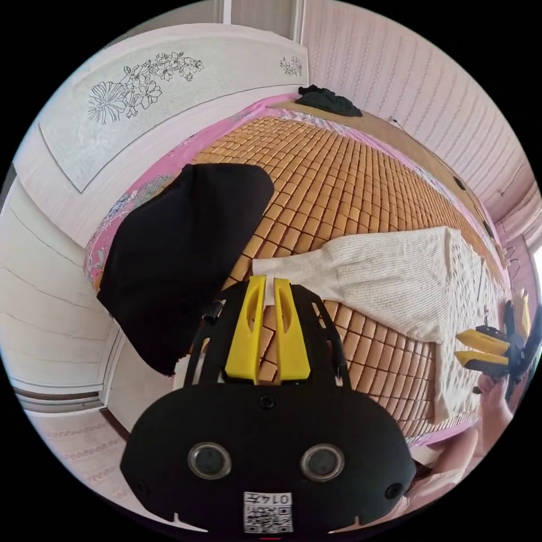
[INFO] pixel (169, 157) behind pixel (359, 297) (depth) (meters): 0.143
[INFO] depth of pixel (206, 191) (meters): 0.224
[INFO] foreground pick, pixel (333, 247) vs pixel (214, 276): pixel (214, 276)
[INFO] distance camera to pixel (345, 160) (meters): 0.372
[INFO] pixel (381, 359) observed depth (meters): 0.193
